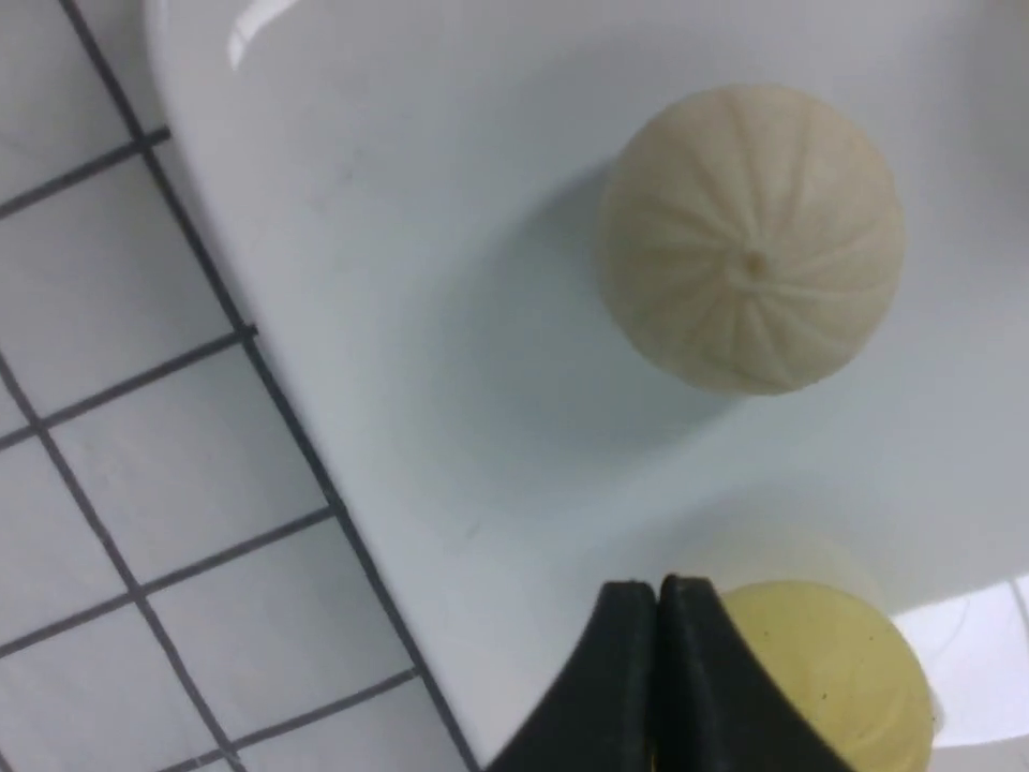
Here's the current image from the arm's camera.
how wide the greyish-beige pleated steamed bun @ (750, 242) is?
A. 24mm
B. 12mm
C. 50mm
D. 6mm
C
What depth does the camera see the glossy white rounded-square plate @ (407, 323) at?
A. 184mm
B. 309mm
A
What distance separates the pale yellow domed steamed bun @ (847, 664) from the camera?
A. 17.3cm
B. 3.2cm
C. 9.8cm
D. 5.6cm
A
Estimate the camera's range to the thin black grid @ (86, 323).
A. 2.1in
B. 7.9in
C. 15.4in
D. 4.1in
B
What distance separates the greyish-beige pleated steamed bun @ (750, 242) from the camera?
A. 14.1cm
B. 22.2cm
A
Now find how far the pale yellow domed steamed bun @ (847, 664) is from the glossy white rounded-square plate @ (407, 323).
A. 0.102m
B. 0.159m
A
